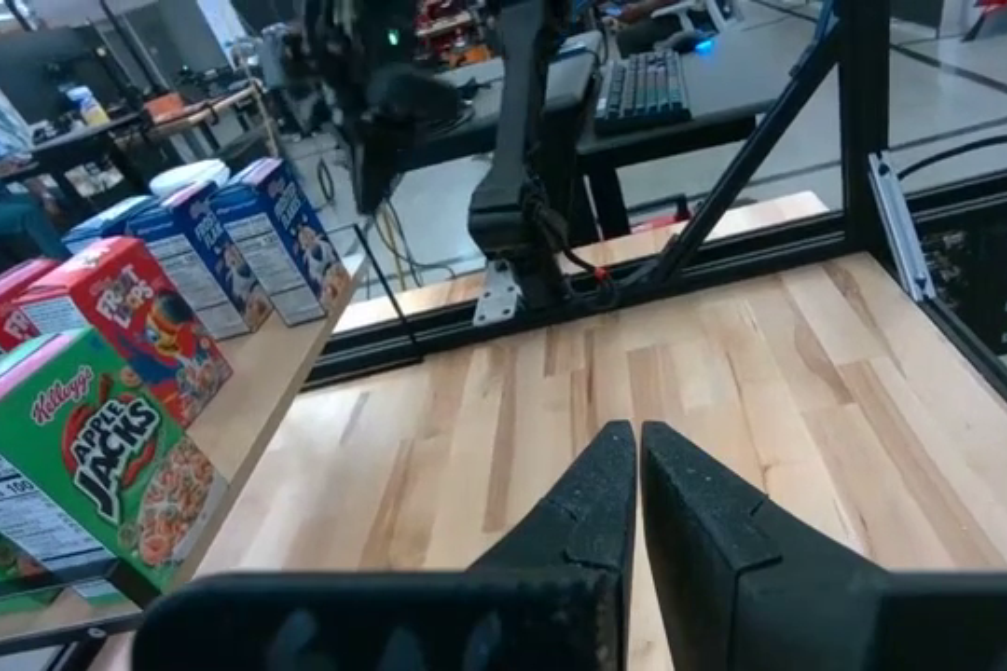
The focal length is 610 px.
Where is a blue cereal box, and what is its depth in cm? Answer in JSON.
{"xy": [179, 230], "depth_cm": 47.9}
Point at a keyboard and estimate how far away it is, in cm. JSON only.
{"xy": [644, 95], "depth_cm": 105.0}
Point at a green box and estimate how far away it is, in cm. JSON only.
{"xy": [101, 485], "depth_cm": 27.8}
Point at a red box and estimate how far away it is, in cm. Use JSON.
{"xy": [110, 291], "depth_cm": 38.9}
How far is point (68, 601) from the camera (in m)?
0.310
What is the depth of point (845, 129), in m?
0.590
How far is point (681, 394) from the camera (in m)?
0.544
